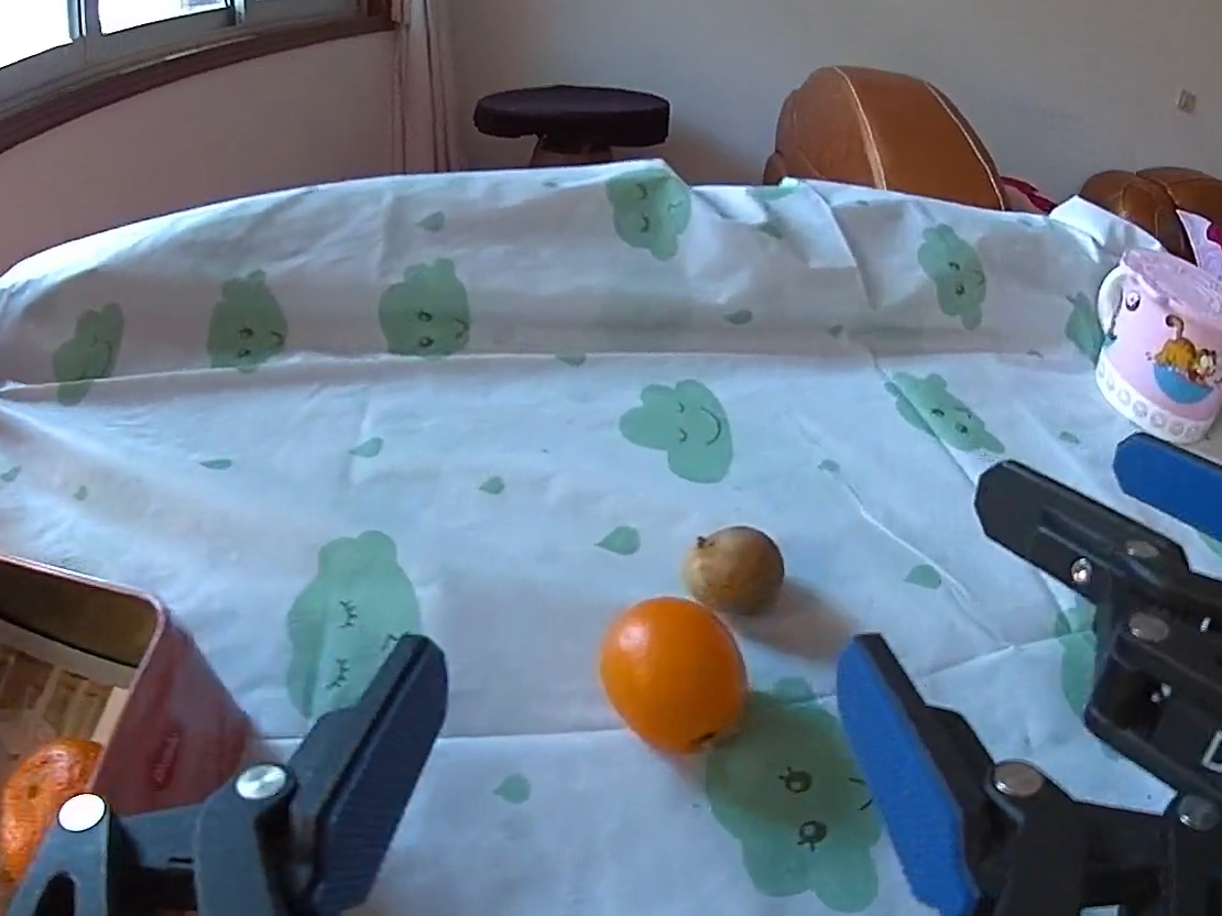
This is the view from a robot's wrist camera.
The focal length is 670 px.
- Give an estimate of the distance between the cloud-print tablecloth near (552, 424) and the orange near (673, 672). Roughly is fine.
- 5 inches.
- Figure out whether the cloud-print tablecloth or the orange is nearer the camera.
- The orange.
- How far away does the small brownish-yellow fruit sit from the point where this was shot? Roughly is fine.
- 7 inches.
